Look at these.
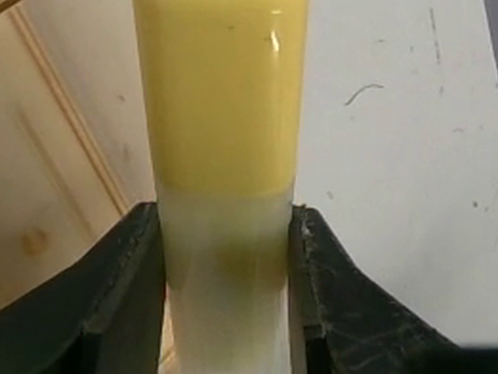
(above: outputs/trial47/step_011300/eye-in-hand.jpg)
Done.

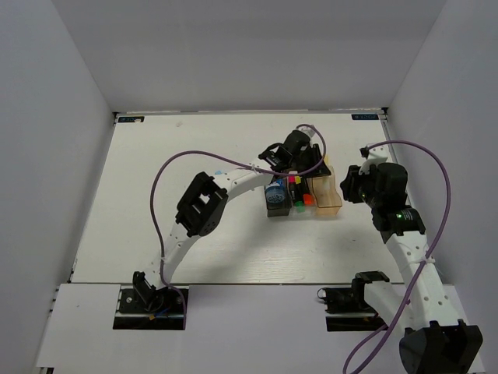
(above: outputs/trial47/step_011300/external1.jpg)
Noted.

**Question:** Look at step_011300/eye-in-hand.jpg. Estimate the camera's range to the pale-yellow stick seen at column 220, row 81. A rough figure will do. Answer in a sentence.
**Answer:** The estimated depth of the pale-yellow stick seen at column 220, row 81 from the camera is 4 inches.

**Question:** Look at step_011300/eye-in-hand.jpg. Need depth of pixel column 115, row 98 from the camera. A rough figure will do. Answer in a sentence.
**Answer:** Seen from the camera, pixel column 115, row 98 lies at a depth of 9 inches.

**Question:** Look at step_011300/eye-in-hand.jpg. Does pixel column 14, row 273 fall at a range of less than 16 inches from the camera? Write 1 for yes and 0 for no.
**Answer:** 1

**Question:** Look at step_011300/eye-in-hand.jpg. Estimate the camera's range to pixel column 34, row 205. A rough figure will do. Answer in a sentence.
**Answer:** Pixel column 34, row 205 has a depth from the camera of 9 inches.

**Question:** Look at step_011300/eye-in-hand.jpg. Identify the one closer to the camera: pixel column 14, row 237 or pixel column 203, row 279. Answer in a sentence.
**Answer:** Of pixel column 14, row 237 and pixel column 203, row 279, the shallower in depth is pixel column 203, row 279.

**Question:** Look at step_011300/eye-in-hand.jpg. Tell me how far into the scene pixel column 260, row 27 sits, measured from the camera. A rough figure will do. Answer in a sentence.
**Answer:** In camera coordinates, pixel column 260, row 27 has a depth of 4 inches.

